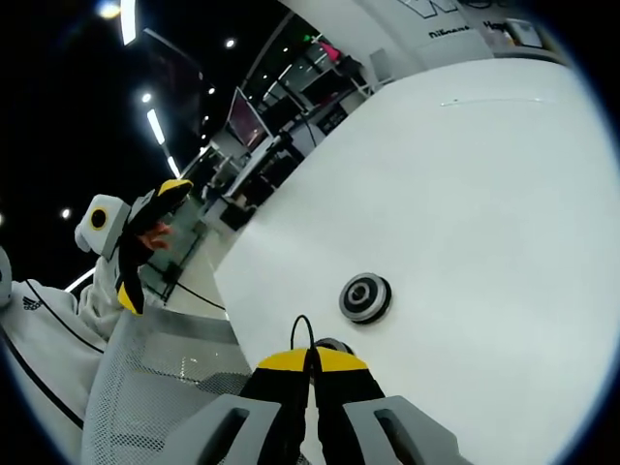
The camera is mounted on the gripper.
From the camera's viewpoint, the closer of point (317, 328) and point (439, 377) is point (439, 377).
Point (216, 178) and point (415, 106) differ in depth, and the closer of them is point (415, 106).
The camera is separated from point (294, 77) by 2.929 m.
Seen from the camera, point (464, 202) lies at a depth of 0.155 m.
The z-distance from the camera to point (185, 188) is 0.174 m.
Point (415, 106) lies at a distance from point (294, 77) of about 3.910 m.
